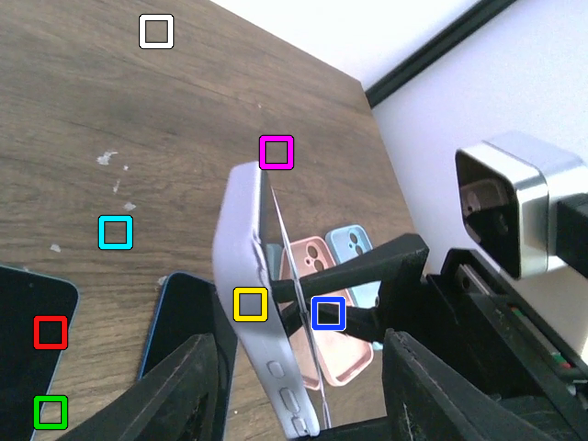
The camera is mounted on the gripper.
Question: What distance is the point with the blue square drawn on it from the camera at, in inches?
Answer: I'd say 7.6 inches.

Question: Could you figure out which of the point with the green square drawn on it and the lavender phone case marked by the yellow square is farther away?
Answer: Probably the point with the green square drawn on it.

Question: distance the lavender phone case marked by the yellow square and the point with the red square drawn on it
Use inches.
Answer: Around 7.7 inches.

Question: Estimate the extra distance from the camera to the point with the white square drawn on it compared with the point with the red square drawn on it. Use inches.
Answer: The point with the white square drawn on it is farther by 7.1 inches.

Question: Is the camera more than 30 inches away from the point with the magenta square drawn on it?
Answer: Nope.

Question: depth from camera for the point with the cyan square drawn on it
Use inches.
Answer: Approximately 10.8 inches.

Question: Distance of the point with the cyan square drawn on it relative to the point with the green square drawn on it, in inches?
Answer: About 4.9 inches apart.

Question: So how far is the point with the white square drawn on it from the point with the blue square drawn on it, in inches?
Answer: Somewhere around 14.7 inches.

